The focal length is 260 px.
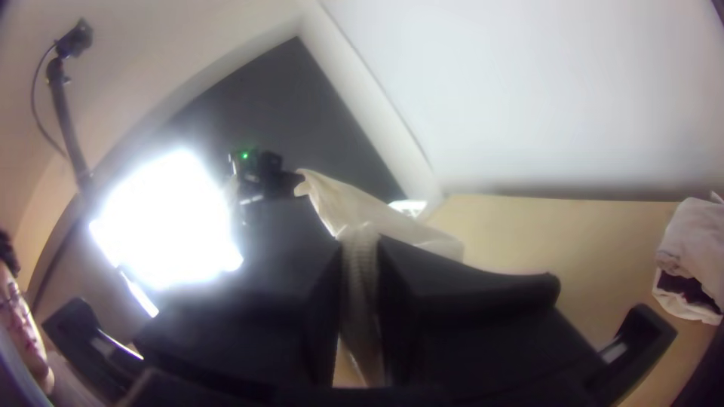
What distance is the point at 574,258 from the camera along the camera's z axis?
1.370ft

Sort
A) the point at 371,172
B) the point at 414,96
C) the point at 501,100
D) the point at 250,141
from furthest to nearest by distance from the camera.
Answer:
the point at 371,172 > the point at 250,141 > the point at 414,96 > the point at 501,100

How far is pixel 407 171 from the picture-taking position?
179.9 cm

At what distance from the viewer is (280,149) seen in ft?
5.652

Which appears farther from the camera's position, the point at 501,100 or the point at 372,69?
the point at 372,69

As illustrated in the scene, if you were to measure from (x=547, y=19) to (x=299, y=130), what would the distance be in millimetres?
1604

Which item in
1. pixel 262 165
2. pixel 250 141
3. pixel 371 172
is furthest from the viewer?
pixel 371 172

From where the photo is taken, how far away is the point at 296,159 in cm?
176.6

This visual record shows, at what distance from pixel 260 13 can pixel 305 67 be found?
0.553 m

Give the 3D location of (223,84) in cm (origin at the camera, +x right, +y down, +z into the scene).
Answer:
(-96.6, -61.4, 153.9)

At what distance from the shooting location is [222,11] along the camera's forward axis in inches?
46.50

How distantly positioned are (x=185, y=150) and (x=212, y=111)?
0.329 m

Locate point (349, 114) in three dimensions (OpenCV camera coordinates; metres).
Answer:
(-0.098, -0.437, 1.889)

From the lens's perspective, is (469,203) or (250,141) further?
(250,141)

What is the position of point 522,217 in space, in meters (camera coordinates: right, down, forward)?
(0.477, 0.133, 0.662)

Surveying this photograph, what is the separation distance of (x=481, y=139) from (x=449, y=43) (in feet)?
1.417

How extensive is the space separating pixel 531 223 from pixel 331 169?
1.447 metres

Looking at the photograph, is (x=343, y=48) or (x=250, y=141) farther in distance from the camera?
(x=250, y=141)

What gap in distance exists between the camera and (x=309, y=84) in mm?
1771

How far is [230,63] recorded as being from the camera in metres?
1.410

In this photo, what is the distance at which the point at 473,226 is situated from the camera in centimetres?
79.2

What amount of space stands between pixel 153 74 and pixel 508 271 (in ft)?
6.212

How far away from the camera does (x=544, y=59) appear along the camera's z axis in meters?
0.563
